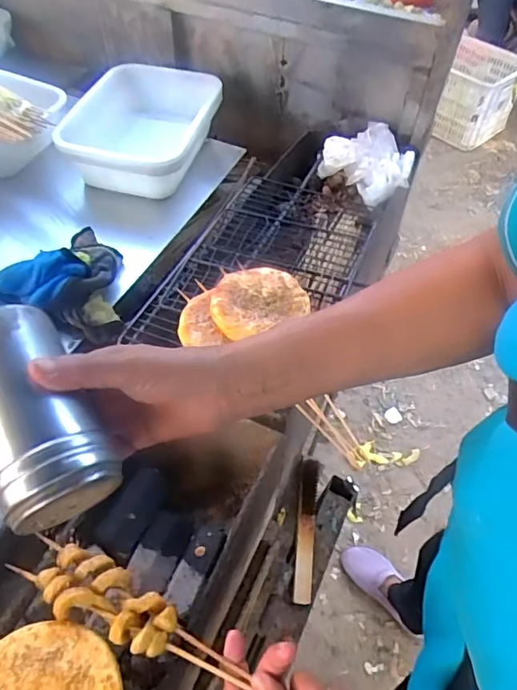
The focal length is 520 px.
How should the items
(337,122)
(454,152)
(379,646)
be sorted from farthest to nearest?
(454,152)
(379,646)
(337,122)

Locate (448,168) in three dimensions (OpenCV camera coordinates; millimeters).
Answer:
(795, -738, 2156)

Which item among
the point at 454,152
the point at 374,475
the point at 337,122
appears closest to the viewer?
the point at 337,122

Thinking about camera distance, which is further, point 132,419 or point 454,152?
point 454,152

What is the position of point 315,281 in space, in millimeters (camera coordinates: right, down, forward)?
(74, -82, 663)

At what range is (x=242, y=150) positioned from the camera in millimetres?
898

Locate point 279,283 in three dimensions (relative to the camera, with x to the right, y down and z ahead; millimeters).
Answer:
(24, -70, 593)

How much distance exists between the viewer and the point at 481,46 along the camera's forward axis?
211.6cm

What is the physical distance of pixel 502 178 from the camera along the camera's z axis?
83.63 inches

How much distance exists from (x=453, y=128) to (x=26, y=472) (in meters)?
2.317

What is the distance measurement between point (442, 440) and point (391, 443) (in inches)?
5.35

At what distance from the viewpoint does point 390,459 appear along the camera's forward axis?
1.402 m

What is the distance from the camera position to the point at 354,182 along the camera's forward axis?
2.773 feet

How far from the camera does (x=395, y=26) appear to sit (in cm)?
76.5

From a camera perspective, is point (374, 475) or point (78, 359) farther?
point (374, 475)

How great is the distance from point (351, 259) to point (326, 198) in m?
0.181

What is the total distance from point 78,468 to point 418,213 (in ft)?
6.383

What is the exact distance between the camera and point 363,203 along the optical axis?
0.834 metres

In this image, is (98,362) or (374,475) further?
(374,475)

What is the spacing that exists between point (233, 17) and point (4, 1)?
1.216 ft

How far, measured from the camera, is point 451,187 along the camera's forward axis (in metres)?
2.100

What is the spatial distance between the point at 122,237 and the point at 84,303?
0.307m

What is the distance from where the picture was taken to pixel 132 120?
82.4cm
